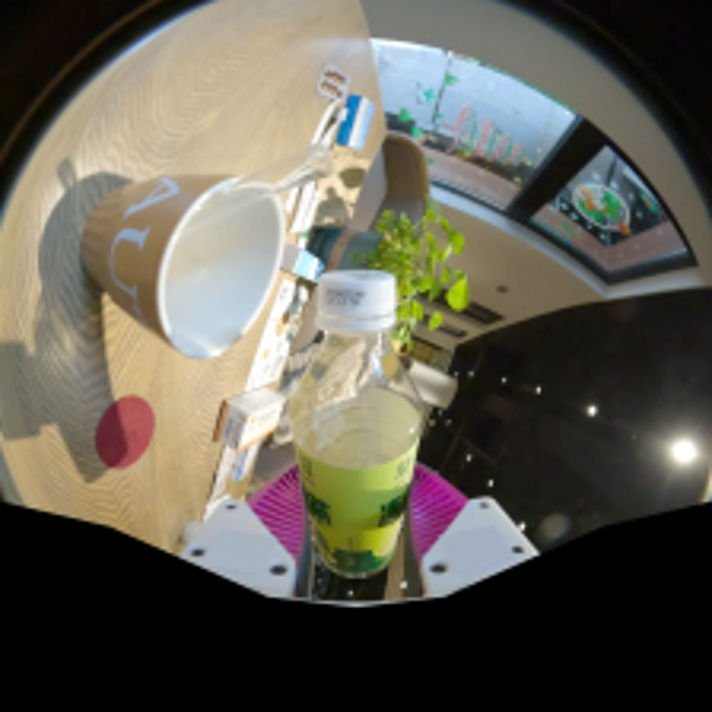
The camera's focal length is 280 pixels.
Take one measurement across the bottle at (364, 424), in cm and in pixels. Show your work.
Actual size ≈ 4.6 cm
Opposite edges: (294, 424), (421, 424)
Size in pixels = 421 - 294 = 127 px
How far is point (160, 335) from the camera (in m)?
0.094
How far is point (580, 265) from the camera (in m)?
1.407
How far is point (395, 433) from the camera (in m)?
0.093
